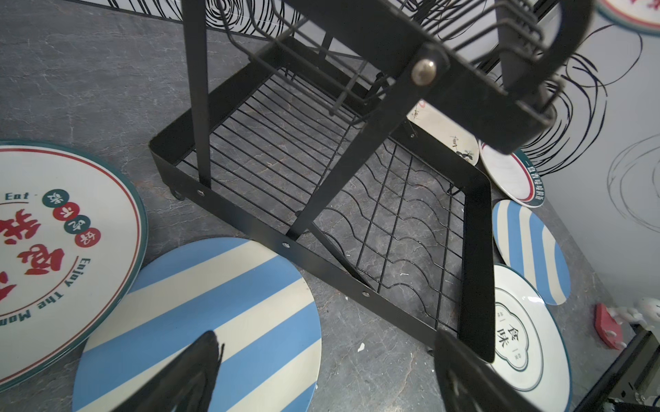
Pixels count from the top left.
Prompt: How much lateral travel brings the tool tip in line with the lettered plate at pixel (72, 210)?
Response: 24.5 centimetres to the left

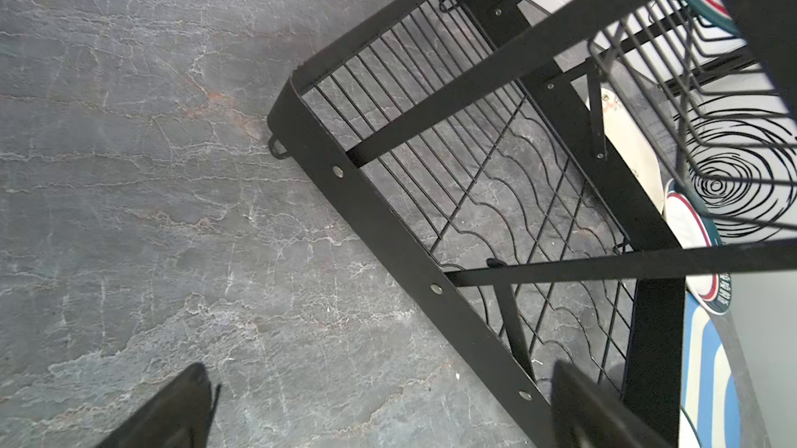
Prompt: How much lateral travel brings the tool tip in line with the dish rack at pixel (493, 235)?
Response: 10.3 centimetres to the right

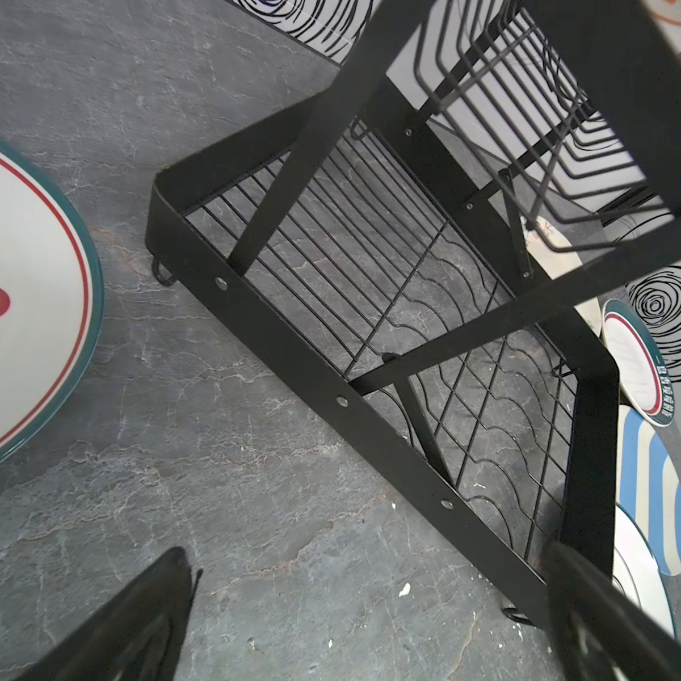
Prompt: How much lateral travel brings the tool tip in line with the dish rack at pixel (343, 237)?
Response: 2.2 centimetres to the left

